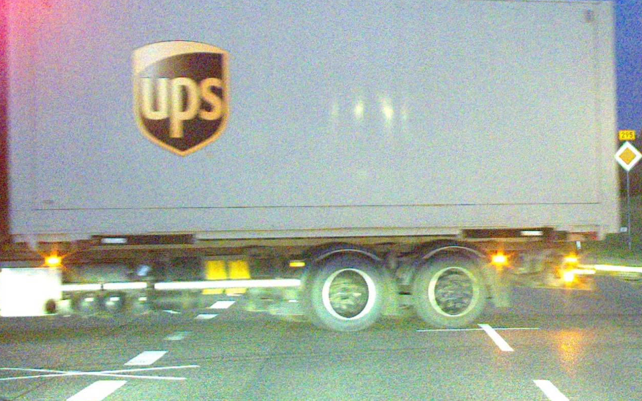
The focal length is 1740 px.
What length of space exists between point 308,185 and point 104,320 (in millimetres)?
4005

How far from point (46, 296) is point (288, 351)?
10.5 ft

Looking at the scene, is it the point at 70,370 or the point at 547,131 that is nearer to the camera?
the point at 70,370

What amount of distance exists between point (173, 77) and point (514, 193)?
4355mm

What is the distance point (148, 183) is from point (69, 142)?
0.99 metres

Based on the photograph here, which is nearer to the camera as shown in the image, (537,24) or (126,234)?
(126,234)

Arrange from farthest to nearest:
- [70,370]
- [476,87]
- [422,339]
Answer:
[476,87]
[422,339]
[70,370]

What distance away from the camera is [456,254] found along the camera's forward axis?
2090cm

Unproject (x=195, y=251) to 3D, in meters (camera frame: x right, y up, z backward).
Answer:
(-1.48, -0.59, -20.57)

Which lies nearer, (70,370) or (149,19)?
(70,370)

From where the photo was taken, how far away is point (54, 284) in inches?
767

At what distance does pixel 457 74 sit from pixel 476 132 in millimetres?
723

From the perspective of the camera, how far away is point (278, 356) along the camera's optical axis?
17204 mm

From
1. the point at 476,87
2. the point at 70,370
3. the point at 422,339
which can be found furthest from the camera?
the point at 476,87

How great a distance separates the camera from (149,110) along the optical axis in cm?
1975

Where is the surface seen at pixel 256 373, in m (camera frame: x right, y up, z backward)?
(-0.57, -1.53, -15.60)

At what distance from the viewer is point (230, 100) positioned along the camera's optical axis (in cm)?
1995

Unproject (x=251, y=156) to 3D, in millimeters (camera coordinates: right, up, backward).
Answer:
(-794, 501, -20035)

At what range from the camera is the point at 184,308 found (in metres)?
20.0

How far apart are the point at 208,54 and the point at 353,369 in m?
5.32

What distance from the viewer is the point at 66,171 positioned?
19444mm

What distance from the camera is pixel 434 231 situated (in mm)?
20666

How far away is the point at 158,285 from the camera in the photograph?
65.0 feet
